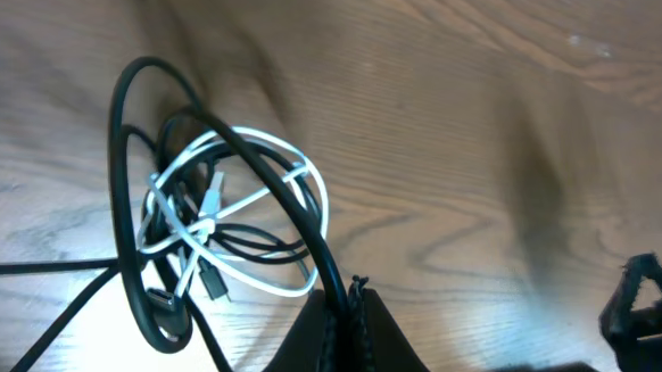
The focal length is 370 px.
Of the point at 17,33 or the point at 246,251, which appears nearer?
the point at 17,33

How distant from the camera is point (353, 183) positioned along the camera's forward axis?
32.4 cm

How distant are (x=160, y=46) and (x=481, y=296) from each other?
0.395 meters

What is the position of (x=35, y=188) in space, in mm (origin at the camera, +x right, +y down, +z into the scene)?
(-183, 1, 233)

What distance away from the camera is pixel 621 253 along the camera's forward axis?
0.525 meters

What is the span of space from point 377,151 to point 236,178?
0.125 meters

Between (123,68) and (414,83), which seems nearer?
(123,68)

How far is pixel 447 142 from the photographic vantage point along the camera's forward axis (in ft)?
1.183

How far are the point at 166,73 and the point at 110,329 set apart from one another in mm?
182

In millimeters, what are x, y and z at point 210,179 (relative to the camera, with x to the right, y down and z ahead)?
(-85, -5, 265)

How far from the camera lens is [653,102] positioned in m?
0.503

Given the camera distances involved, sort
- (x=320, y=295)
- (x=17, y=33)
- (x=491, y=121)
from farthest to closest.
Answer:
(x=491, y=121)
(x=17, y=33)
(x=320, y=295)

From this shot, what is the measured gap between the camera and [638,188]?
51.9 cm

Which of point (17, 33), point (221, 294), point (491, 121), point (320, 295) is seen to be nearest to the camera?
point (320, 295)

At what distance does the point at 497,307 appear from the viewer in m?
0.427

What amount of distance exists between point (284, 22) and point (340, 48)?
0.049m

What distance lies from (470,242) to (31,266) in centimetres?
37.3

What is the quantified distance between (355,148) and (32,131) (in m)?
0.223

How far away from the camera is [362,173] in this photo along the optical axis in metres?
0.326

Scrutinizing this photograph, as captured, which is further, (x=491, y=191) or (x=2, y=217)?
(x=491, y=191)

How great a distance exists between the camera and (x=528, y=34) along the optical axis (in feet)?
1.260

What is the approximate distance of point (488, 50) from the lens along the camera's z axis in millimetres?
364

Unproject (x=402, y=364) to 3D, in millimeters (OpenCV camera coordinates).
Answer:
(12, 29, 60)
